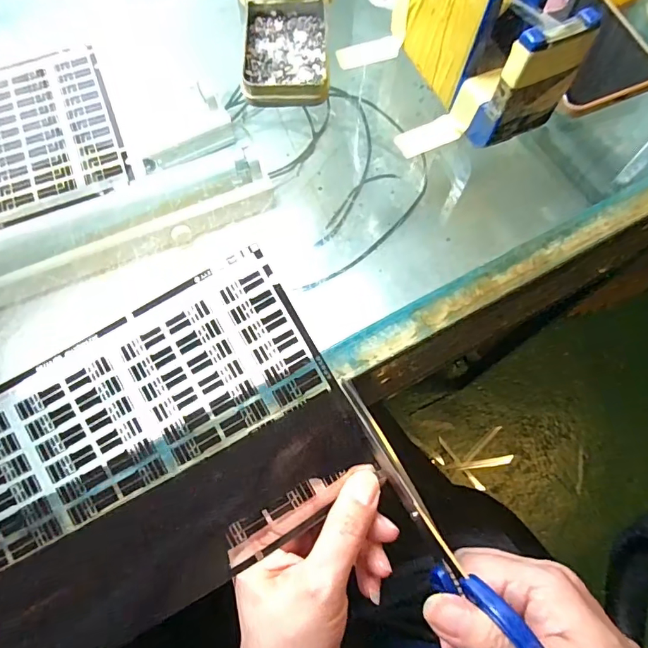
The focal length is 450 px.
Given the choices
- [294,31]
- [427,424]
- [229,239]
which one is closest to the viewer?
[294,31]

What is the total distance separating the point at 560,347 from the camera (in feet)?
3.60

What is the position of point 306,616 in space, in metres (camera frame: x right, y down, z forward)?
(-0.008, 0.130, 0.199)

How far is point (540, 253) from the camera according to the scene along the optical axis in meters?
0.29

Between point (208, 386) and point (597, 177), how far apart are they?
50.3 cm

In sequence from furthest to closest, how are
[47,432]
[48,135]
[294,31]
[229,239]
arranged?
[229,239] > [294,31] > [48,135] > [47,432]

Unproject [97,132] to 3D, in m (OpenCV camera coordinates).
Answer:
(-0.158, -0.133, 0.313)

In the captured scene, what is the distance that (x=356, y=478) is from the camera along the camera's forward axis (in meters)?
0.24

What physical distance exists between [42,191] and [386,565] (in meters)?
0.31

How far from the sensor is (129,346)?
9.08 inches

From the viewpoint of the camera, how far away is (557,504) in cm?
96.7

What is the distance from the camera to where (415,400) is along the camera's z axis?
102.3cm

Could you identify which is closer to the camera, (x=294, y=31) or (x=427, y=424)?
(x=294, y=31)

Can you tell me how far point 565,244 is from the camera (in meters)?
0.29

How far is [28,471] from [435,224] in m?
0.42

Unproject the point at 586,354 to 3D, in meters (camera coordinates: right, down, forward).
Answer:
(0.623, 0.073, 1.100)

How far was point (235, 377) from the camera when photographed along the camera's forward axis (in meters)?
0.23

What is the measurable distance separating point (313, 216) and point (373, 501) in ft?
1.10

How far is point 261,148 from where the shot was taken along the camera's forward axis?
1.712 ft

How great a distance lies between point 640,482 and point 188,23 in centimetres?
124.3

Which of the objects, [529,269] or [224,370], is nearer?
[224,370]

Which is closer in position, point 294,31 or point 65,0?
point 294,31

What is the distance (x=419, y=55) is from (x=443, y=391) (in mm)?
819
